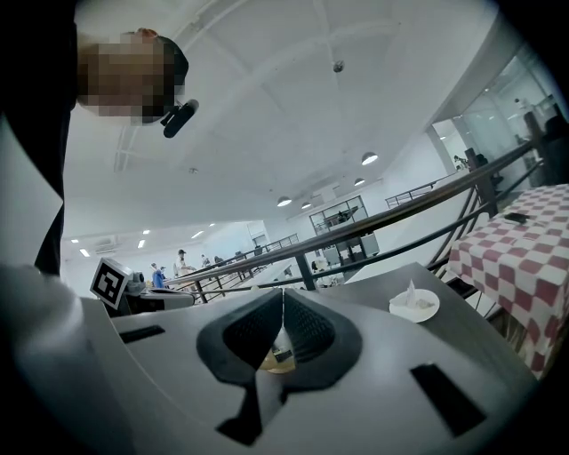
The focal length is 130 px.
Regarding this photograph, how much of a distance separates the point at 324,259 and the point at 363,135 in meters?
6.662

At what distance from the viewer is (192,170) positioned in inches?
90.91

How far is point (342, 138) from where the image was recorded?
3.764m

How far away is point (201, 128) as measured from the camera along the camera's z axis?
2.098 metres

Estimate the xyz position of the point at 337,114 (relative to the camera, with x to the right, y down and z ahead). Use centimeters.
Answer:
(136.0, -290.2, 281.1)

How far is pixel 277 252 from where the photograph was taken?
0.901 metres

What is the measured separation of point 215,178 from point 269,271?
146.43 inches

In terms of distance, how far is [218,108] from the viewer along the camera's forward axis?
6.198ft

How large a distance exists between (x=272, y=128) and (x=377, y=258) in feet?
11.334

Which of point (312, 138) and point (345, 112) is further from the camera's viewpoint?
point (312, 138)

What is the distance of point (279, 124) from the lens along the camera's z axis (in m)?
2.818

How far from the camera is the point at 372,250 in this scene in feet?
22.431

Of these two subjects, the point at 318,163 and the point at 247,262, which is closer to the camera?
the point at 247,262

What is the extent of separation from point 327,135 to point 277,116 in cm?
177.3

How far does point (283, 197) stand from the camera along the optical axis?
14.991 feet

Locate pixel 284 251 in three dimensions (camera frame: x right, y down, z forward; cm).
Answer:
(-1.1, 18.3, 87.8)

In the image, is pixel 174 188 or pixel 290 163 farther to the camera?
pixel 290 163

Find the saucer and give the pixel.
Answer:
(413,305)
